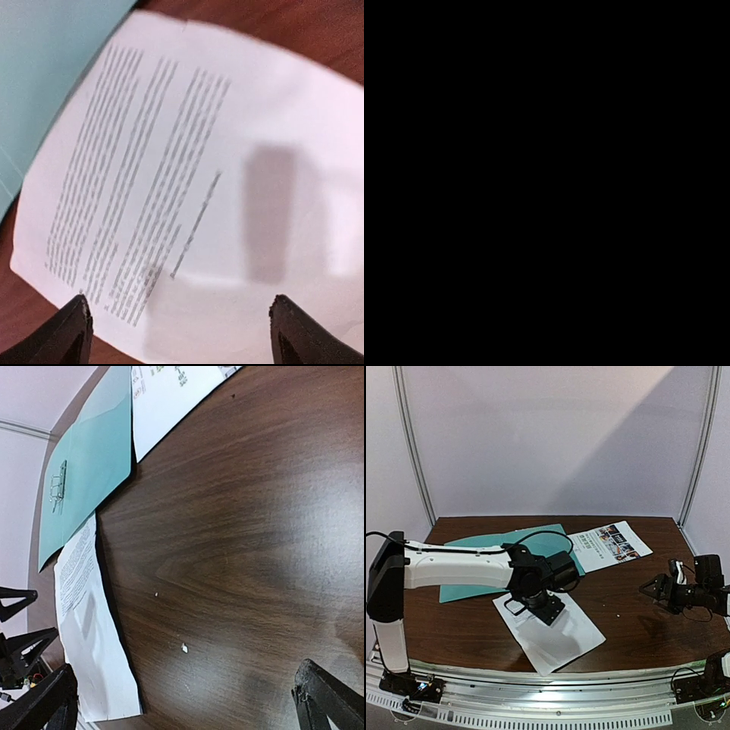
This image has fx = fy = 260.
Q1. I need to center on the folder at [7, 82]. Shift left or right?
A1. left

Q2. To aim the TCP right at the folder at [7, 82], is that up or down in the image?
A2. up

Q3. How much further along its pointing direction must the tool tip go to reach the level of the folder at [7, 82]?
A3. 107 millimetres

